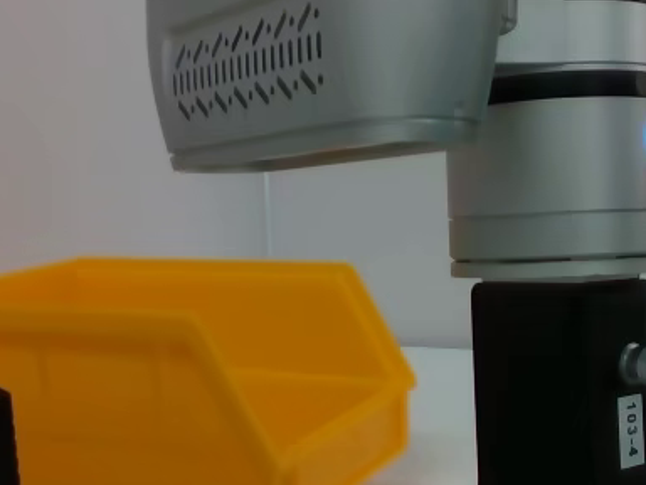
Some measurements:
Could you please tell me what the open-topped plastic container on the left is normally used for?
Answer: It is normally used for holding and sorting small items or parts.
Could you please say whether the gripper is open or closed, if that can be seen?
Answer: It can't be seen clearly.
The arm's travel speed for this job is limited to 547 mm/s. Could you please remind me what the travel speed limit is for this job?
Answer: 547 mm/s
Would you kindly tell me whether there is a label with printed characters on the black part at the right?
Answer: Yes, there is a small white label with printed characters on it.
Work out how far the spot @ (148, 410) is from the camera's viewpoint.
Answer: 43.0 cm
